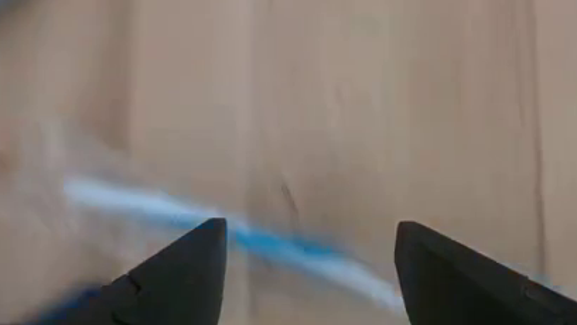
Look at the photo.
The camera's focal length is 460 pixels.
What's the distance to the spot at column 248, row 99 from the camera position? I need it in millimetres. Answer in JSON. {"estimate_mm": 151}
Camera-to-spot at column 368, row 13 range? I need it in millimetres. Answer in JSON. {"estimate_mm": 151}
Looking at this photo, is the spot at column 43, row 74 farther from the camera than the spot at column 454, row 257? Answer in JSON. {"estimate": true}
